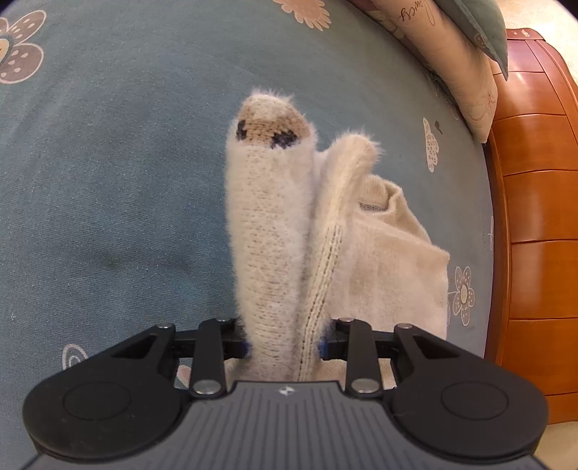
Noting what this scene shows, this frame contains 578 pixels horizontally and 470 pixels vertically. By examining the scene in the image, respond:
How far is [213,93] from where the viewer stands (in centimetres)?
23.4

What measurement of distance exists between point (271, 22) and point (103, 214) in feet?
1.079

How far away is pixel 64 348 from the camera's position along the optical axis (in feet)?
0.475

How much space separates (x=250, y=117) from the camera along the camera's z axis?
95mm

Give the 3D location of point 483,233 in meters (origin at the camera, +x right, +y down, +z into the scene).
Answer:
(0.590, -0.034, 0.648)

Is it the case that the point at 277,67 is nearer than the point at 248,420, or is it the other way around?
the point at 248,420

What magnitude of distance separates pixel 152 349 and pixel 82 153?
0.615ft

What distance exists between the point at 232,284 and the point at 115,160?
0.485ft

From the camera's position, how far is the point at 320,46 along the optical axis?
32.9 centimetres

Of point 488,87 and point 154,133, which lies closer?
point 154,133

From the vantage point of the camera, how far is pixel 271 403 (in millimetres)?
55

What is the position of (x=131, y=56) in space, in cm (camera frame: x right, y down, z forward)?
(-15.2, -18.4, 18.3)

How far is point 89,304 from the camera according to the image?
0.163m

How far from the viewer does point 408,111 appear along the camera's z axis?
1.457 feet

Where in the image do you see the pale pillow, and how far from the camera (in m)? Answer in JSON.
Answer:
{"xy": [447, 54], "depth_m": 0.469}

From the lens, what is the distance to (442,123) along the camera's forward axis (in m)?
0.550

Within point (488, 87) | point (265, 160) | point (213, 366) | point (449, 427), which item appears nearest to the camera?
point (449, 427)

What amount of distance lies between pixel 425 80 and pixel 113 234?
751 mm
